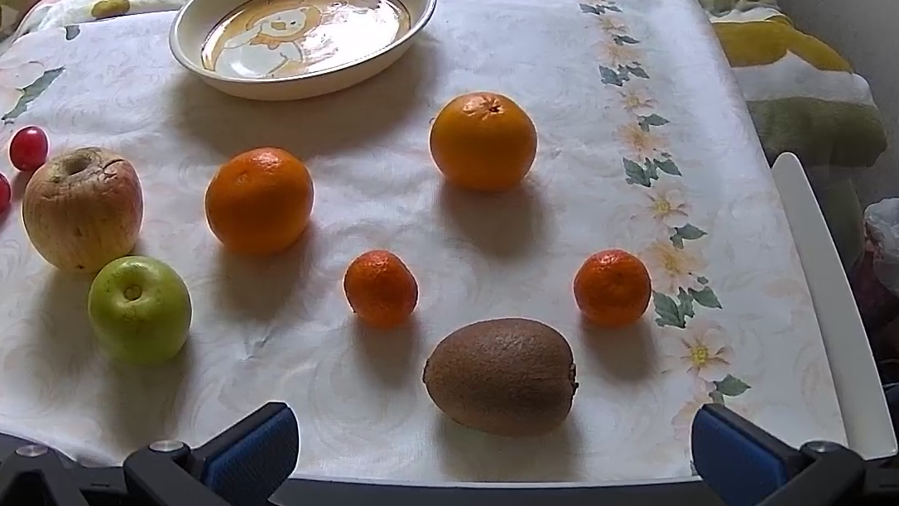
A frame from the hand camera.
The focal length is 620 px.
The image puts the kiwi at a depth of 9.3 inches.
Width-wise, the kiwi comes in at 2.4 inches.
